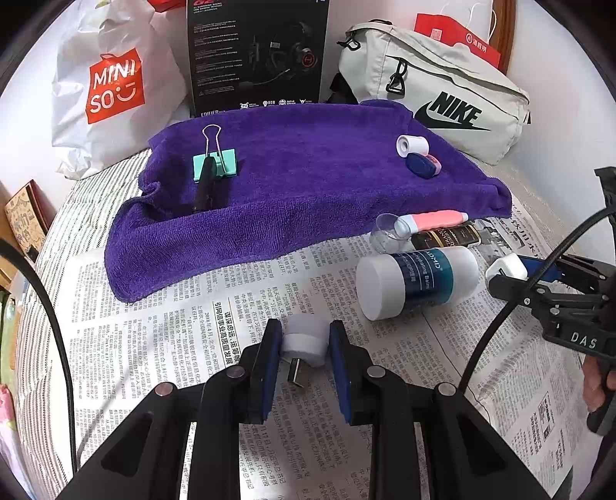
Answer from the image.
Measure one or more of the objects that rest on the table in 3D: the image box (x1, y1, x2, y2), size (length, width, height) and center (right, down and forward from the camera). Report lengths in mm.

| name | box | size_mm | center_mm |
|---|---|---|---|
| white plastic jar | [356, 247, 479, 321] | [74, 31, 35] | [66, 22, 126] |

